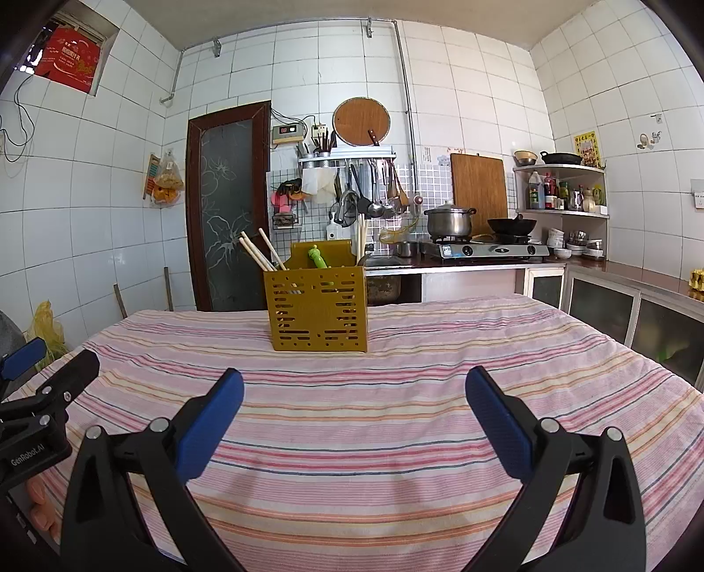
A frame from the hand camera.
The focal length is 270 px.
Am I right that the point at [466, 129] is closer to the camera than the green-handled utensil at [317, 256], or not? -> no
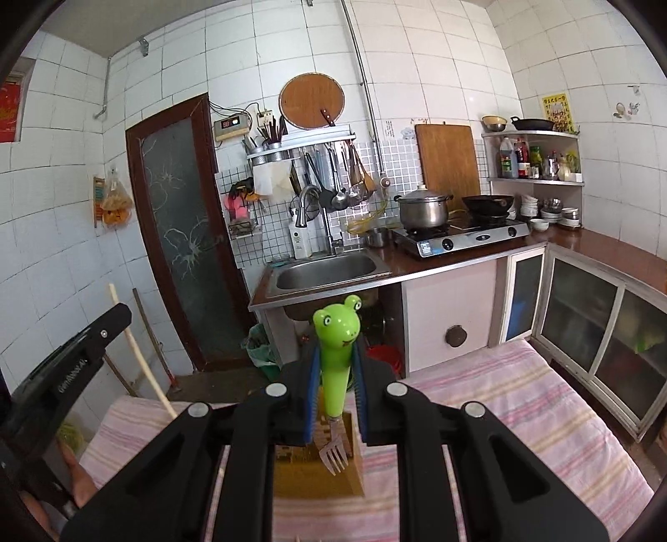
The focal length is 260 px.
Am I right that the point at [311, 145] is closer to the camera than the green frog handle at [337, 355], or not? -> no
